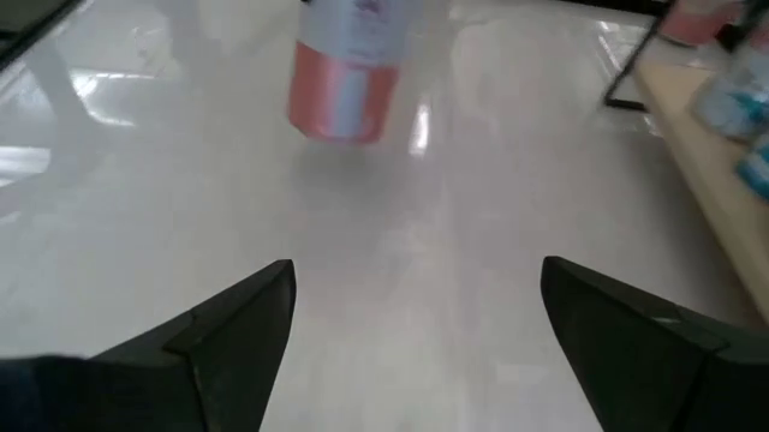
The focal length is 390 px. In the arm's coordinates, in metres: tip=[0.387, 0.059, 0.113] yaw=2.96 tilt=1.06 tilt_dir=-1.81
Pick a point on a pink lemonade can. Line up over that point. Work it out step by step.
Pink lemonade can: pixel (351, 41)
Where the gripper would land: (380, 394)
Offset right in the picture: about -0.028 m
Offset up in the picture: about 0.154 m
Picture right, in the arm's axes = (cos(yaw), sin(yaw)) = (cos(2.96), sin(2.96)) = (-0.984, 0.181)
Picture up, in the arm's axes = (-sin(yaw), cos(yaw)) = (-0.181, -0.984)
Move = offset right * picture right + offset up * picture up = -0.028 * (-0.984, 0.181) + 0.154 * (-0.181, -0.984) = (0.000, -0.157) m
Goal = tip + move = (0.387, 0.059) + (0.000, -0.157) = (0.387, -0.098) m
Length of the move = sqrt(0.000^2 + (-0.157)^2) = 0.157 m
Lined up already (within 0.02 m)? 0.157 >= 0.02, so no
